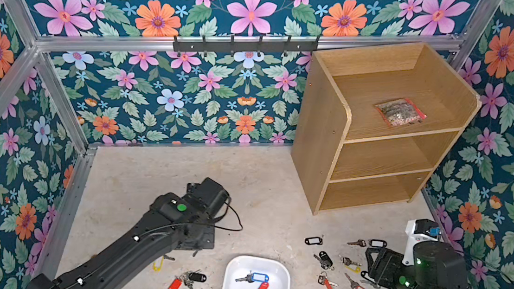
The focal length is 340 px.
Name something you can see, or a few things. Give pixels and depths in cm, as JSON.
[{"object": "wooden shelf cabinet", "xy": [343, 148], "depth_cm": 81.4}, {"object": "key with black ring tag", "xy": [325, 262], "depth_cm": 93.8}, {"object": "black tag key", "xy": [189, 278], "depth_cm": 90.9}]
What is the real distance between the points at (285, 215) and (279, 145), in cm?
32.0
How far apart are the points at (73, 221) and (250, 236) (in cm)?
53.5
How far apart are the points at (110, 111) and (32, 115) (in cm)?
24.6
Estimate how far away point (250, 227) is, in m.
1.017
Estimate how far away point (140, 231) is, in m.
0.521
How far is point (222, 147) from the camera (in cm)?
122.9
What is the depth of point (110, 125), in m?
1.202
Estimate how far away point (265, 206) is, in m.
1.066
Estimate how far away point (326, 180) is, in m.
0.905
